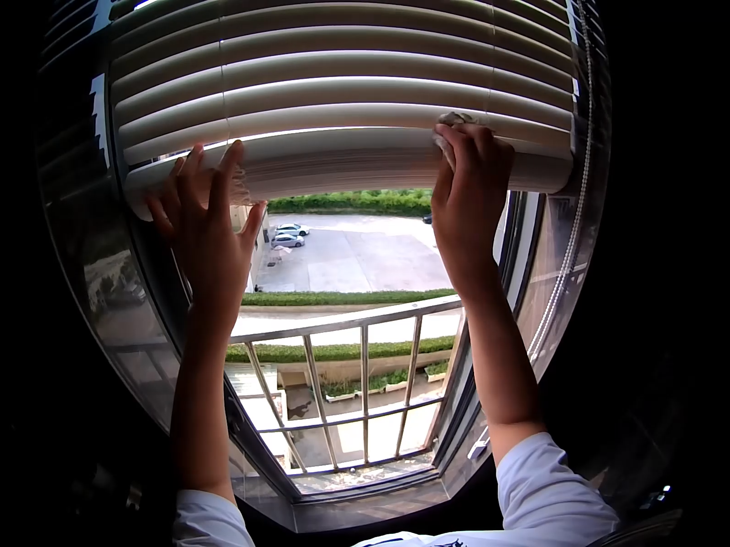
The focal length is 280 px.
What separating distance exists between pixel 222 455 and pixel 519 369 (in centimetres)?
40.9

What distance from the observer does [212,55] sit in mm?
183

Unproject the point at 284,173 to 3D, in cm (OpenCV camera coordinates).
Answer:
(-8.5, -10.7, 27.6)

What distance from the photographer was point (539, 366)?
0.45m

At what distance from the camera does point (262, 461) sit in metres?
0.62

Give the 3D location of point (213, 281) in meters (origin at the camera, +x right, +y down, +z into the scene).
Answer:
(-0.151, 0.009, 0.251)

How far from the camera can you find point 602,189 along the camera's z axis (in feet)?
0.89

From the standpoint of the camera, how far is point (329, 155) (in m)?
0.27

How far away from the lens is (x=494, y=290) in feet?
0.91

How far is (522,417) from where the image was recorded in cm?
31.1

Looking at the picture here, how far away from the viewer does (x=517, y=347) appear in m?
0.30

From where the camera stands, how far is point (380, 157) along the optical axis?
0.910ft

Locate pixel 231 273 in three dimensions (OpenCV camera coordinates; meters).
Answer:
(-0.134, 0.000, 0.260)
